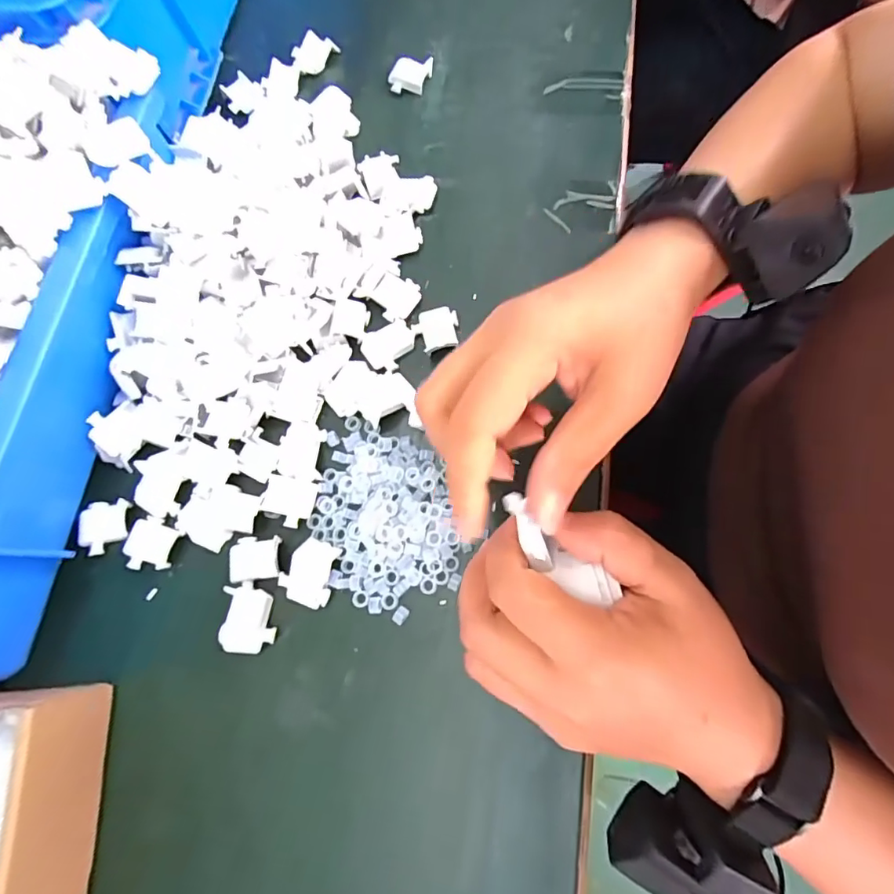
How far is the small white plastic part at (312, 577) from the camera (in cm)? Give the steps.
Opposite edges: (320, 540), (298, 604)
Actual span ~ 3.8 cm
Span in pixels = sqrt((320 - 298)**2 + (604 - 540)**2) = 68 px
Focal length ~ 520 px
Distance = focal length * actual span / span in pixels = 520 * 3.8 / 68 = 29.1 cm
